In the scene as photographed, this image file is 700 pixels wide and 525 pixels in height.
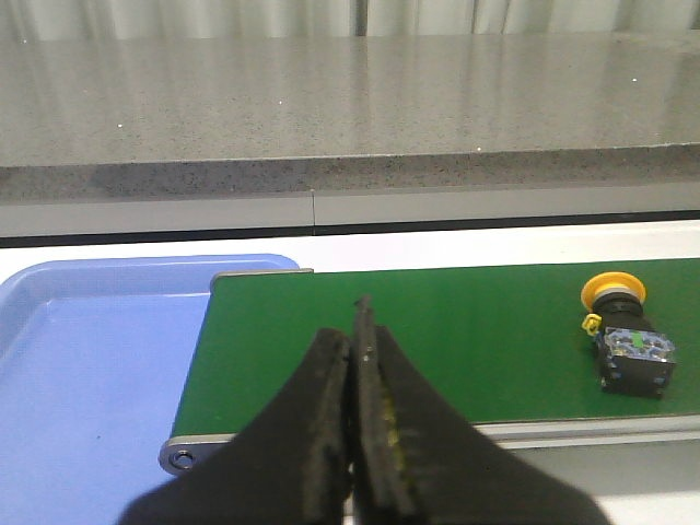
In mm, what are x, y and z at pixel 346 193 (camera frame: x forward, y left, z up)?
(558, 5, 49)

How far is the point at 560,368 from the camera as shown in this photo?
327 mm

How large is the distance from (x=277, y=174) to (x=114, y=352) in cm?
22.3

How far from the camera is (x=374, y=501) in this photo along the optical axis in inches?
2.64

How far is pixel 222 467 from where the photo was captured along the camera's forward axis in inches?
2.47

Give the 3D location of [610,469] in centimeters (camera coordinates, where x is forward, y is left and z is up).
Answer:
(34.8, -16.6, -14.6)

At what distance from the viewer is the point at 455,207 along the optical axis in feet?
1.896

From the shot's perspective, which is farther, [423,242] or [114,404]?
[423,242]

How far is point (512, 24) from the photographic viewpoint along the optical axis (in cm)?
110.9

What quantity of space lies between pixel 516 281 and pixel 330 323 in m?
0.145

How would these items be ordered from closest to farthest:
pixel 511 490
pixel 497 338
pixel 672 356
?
pixel 511 490
pixel 672 356
pixel 497 338

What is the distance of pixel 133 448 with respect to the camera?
1.154 feet

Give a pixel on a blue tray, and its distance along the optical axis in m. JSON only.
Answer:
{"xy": [78, 361], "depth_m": 0.418}

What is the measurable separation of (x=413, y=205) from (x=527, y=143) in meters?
0.133

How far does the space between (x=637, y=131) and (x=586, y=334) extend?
0.357 metres

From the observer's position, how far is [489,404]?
0.304 meters

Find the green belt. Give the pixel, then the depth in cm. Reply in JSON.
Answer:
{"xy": [438, 340], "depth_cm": 34.8}

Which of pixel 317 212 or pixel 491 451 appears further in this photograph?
pixel 317 212

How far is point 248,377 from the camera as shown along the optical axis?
0.320 meters
